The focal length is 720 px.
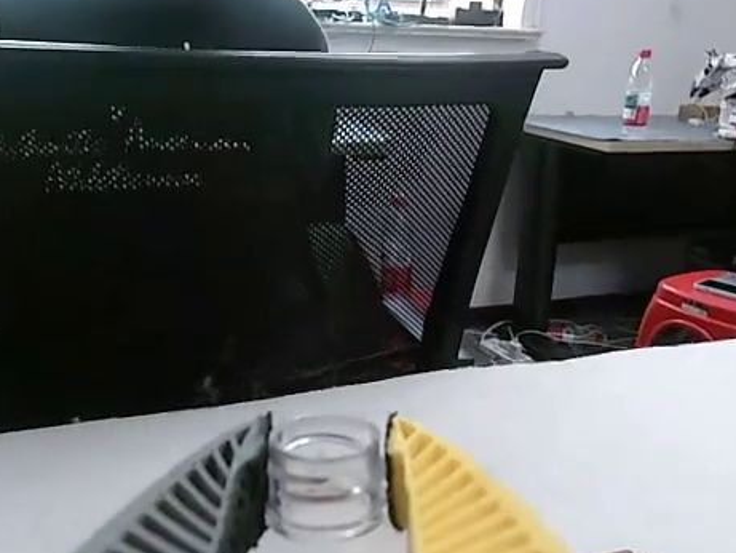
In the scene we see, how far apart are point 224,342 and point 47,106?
0.735 feet

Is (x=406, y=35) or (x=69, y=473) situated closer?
(x=69, y=473)

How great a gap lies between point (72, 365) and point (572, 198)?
1.774m

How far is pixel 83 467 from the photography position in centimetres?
35.4

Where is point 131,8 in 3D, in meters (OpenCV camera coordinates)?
(-0.240, -0.272, 0.733)

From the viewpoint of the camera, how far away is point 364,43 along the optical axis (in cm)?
203.1

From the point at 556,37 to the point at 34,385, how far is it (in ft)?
6.548

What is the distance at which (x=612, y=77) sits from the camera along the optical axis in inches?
89.17

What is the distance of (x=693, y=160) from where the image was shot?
6.926 feet

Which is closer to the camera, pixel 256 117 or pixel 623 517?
pixel 623 517

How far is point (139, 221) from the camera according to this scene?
48.2 cm

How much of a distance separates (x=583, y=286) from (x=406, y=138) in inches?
77.62

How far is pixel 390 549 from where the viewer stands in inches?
11.76

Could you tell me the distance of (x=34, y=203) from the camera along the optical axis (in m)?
0.458

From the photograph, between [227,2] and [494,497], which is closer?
[494,497]

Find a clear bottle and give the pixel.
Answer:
(328, 489)

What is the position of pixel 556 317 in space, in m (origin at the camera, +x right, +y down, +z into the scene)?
(0.585, 0.127, 2.261)

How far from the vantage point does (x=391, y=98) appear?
18.41 inches
